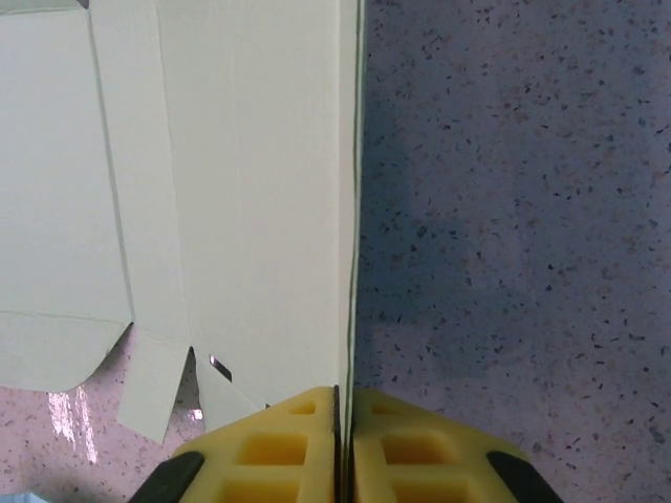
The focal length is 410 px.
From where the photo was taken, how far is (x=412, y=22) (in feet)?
0.56

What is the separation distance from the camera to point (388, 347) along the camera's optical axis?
0.18 m

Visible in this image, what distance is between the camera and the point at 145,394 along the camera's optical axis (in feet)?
0.66

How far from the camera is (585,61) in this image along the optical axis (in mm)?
159

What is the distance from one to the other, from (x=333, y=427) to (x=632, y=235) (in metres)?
0.15

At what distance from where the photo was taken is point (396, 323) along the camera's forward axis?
0.18 metres

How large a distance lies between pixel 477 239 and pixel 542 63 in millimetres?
75

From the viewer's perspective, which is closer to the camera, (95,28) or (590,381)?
(590,381)

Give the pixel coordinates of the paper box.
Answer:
(241, 178)

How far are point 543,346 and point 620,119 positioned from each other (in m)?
0.09

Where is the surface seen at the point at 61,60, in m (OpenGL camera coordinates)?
(-0.136, 0.097, -0.201)

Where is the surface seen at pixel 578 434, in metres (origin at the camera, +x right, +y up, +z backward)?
(0.097, -0.072, -0.164)

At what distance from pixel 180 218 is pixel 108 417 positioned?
110mm

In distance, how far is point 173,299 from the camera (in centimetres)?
20.1

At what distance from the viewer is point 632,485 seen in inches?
6.30

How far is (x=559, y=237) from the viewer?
163mm

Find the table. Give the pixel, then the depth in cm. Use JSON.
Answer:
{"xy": [524, 157], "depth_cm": 16.5}
